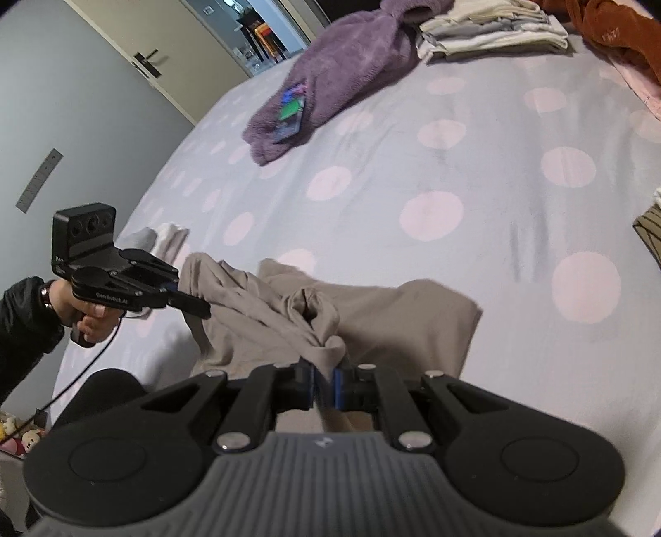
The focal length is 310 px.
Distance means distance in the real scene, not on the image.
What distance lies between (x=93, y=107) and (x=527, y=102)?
2.194m

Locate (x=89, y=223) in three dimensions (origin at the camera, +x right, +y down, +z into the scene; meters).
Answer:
(-0.255, -0.055, 0.252)

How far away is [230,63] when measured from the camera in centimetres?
202.6

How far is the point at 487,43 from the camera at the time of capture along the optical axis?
15.77 inches

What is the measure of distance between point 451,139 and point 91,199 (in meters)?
1.967

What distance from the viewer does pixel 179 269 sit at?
0.567m

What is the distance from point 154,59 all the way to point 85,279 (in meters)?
2.181

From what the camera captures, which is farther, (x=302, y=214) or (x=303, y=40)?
(x=303, y=40)

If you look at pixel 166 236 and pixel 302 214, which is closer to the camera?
pixel 302 214

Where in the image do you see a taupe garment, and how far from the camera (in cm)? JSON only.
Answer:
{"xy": [392, 322], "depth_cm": 25.9}

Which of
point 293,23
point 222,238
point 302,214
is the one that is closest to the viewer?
point 302,214

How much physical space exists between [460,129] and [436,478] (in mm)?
441

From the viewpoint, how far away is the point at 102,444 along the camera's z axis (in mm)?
42

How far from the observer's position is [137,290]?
246mm

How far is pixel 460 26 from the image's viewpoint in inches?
15.72

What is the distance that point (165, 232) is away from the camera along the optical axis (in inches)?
23.02

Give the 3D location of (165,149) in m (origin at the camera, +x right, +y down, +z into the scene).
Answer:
(-1.120, -0.867, 1.783)

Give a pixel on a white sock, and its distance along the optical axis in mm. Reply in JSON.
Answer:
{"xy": [165, 238], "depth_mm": 580}

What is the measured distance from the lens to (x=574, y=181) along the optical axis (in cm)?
24.7

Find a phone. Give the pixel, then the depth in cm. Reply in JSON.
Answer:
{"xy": [291, 111], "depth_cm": 57.1}
